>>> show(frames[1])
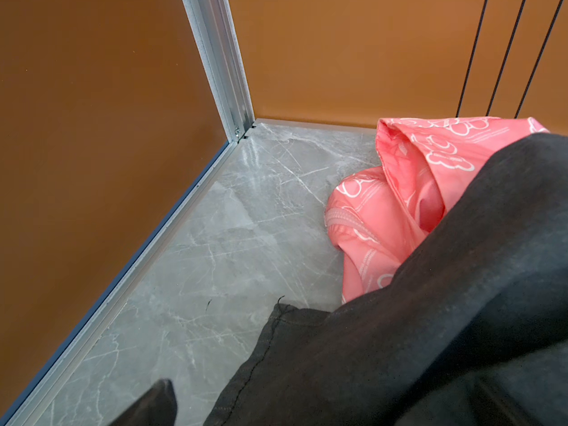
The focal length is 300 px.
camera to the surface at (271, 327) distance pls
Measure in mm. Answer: 239
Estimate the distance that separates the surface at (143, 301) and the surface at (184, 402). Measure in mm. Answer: 102
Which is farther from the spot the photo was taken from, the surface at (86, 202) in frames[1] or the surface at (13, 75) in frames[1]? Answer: surface at (86, 202) in frames[1]
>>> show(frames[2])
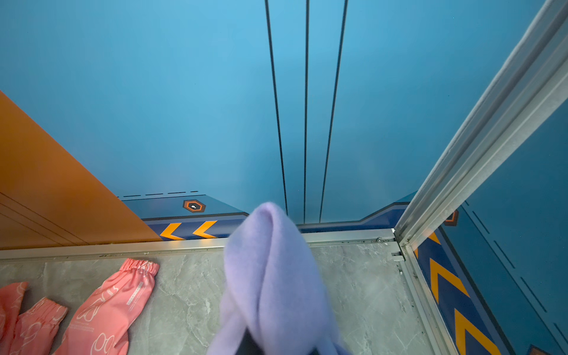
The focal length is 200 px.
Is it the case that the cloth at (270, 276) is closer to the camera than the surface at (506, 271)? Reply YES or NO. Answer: YES
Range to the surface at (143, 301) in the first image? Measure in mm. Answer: 293
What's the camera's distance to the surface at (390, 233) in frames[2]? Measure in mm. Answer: 461
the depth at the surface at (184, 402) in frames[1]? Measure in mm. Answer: 226
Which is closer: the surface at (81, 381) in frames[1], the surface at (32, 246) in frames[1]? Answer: surface at (81, 381) in frames[1]
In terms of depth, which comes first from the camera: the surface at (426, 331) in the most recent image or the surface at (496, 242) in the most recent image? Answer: surface at (496, 242) in the most recent image
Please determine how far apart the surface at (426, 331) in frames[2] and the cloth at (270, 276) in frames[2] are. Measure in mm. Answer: 424
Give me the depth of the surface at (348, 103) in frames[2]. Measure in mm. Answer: 252
